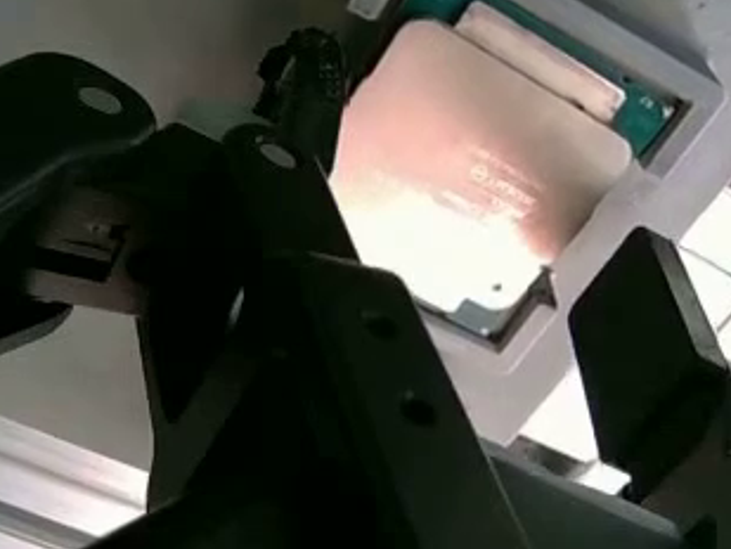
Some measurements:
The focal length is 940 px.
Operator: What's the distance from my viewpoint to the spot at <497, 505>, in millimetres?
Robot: about 77 millimetres
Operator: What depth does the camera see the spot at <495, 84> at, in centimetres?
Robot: about 13.8 centimetres
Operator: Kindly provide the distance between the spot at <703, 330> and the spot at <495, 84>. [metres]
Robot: about 0.047 metres
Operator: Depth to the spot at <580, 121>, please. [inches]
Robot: about 5.5 inches
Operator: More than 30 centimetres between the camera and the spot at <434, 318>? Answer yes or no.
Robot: no
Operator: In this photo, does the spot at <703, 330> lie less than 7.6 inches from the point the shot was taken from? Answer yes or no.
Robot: yes
